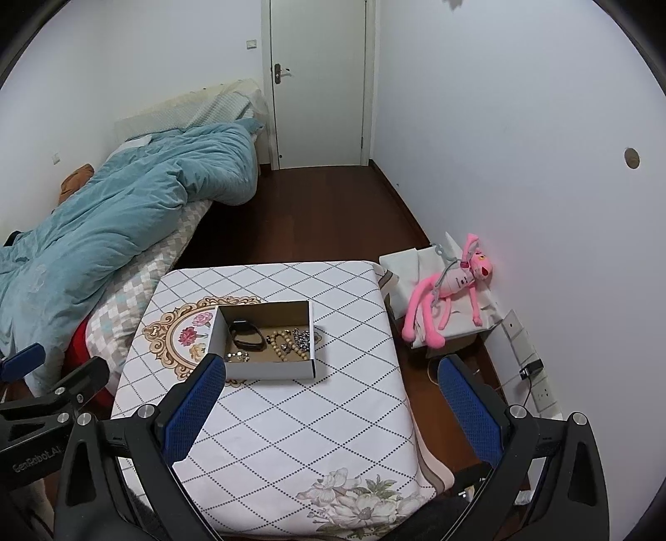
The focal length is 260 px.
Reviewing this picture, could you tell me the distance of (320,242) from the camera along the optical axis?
4.667ft

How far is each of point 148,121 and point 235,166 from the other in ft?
4.874

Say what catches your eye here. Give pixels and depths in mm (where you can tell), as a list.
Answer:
- power strip [537,383]: 533 mm
- box [271,368]: 382 mm
- pink plush toy [450,287]: 840 mm
- black band [248,335]

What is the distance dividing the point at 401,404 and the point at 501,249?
639 mm

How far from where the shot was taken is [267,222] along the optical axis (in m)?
1.576

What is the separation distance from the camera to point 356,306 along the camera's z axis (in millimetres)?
533

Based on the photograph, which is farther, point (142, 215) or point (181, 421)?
point (142, 215)

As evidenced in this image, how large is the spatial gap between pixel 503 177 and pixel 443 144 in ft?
1.434

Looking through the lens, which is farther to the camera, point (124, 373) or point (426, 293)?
point (426, 293)

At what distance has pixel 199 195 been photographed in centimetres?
87.5

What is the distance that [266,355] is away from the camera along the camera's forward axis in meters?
0.448

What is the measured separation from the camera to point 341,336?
1.575 feet

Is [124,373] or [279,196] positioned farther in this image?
[279,196]

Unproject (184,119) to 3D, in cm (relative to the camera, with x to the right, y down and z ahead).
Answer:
(-127.0, -141.8, 162.0)

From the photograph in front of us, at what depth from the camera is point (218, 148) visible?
117.5 centimetres

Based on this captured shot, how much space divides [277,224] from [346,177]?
87.2 centimetres

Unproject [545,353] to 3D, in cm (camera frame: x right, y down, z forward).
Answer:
(61.0, 20.1, 52.3)

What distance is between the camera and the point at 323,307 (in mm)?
532
